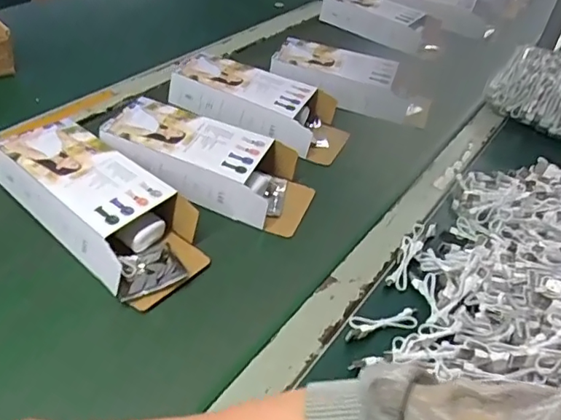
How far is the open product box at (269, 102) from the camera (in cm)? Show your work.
Edge pixels: (176, 69), (347, 140)
Actual span ~ 26.9 cm
Span in pixels = sqrt((347 - 176)**2 + (140 - 69)**2) = 185 px
Focal length ~ 530 px
Distance = focal length * actual span / span in pixels = 530 * 26.9 / 185 = 77.1 cm
